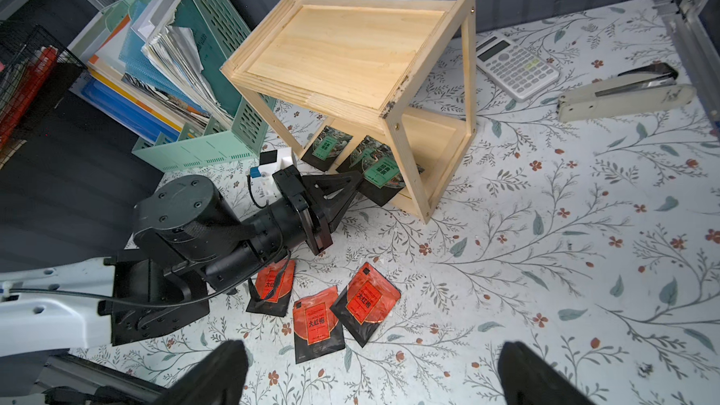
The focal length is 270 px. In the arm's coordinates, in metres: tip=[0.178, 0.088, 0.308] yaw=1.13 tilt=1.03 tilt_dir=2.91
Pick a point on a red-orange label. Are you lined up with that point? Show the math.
Red-orange label: pixel (366, 298)
Going straight down, the gripper lands at: (454, 367)
Error right in the picture ≈ -0.116 m
Error up in the picture ≈ 0.084 m
Picture right, in the arm's axes = (cos(yaw), sin(yaw)) = (cos(1.13), sin(1.13)) = (0.427, 0.904)
Picture up, in the arm's axes = (-sin(yaw), cos(yaw)) = (-0.904, 0.427)
Move = error right · picture right + error up · picture up = -0.116 · (0.427, 0.904) + 0.084 · (-0.904, 0.427) = (-0.125, -0.069) m
New position = tip + move = (0.178, 0.088) + (-0.125, -0.069) = (0.053, 0.019) m
Distance to move = √((-0.125)² + (-0.069)²) = 0.143 m
Lined up (within 0.02 m)? 0.143 ≥ 0.02, so no
